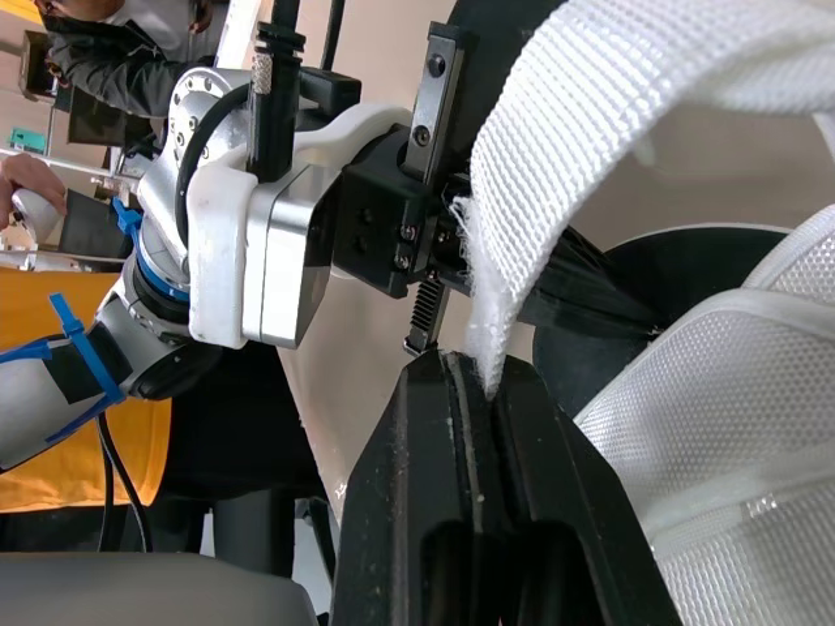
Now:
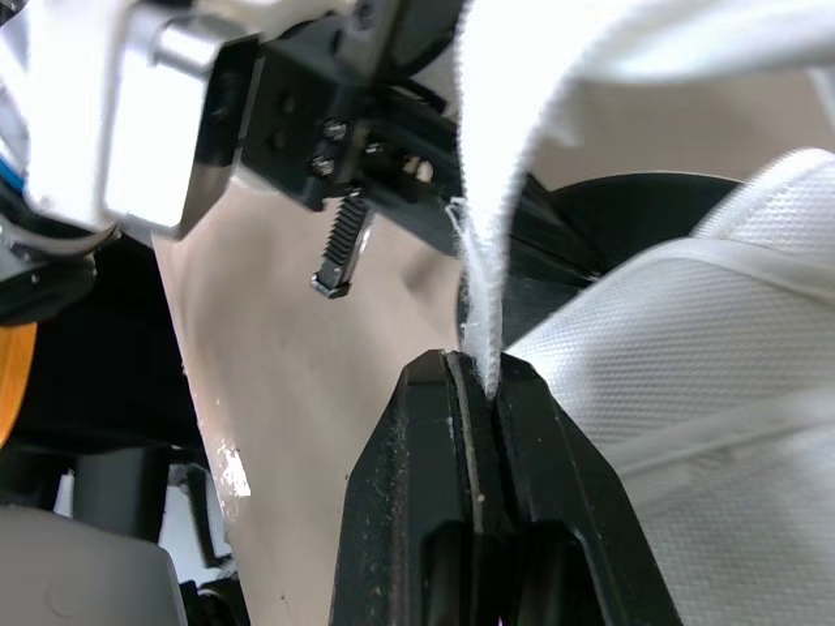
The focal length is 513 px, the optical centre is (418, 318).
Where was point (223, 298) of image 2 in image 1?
[329, 357]
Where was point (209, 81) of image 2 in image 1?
[308, 232]
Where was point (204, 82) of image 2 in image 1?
[304, 234]
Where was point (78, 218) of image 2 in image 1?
[225, 343]
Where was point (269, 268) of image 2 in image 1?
[366, 329]
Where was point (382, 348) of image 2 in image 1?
hidden
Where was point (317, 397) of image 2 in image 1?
hidden
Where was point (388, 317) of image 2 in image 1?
hidden
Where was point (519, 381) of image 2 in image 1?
on the gripper
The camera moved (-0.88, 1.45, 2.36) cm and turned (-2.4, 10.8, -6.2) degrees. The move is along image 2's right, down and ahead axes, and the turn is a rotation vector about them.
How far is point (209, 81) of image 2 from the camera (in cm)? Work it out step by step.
Match in image 1: (308, 232)
Lens distortion: small
With the camera's turn undone = (308, 232) rotated by (2.4, -10.8, 6.2) degrees = (212, 186)
Disparity in y = 186 - 81 = 105 px
Pixels from centre = 186 - 318 = -132 px
Depth = (focal length · move down - pixels from centre · move ahead) / disparity = (513 · 1.45 - (-132) · 2.36) / 105 = (743.85 - (-311.52)) / 105 = 1055.37 / 105 = 10.1 cm
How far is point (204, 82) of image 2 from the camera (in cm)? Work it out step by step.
Match in image 1: (304, 234)
Lens distortion: small
With the camera's turn undone = (304, 234) rotated by (2.4, -10.8, 6.2) degrees = (207, 188)
Disparity in y = 188 - 82 = 106 px
Pixels from centre = 188 - 318 = -130 px
Depth = (focal length · move down - pixels from centre · move ahead) / disparity = (513 · 1.45 - (-130) · 2.36) / 106 = (743.85 - (-306.8)) / 106 = 1050.65 / 106 = 9.9 cm
